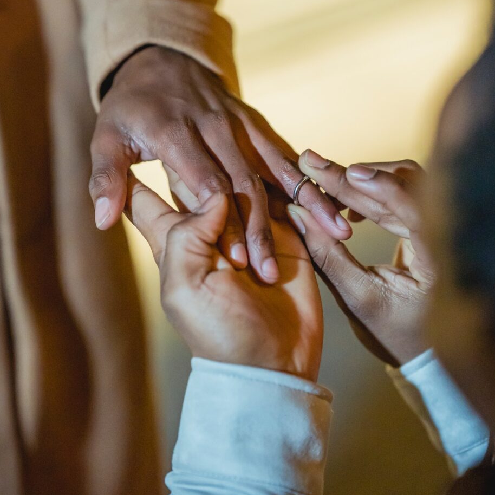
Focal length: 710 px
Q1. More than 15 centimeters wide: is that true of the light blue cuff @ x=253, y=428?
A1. no

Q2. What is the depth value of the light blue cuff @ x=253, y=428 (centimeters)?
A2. Approximately 43.8 centimeters.

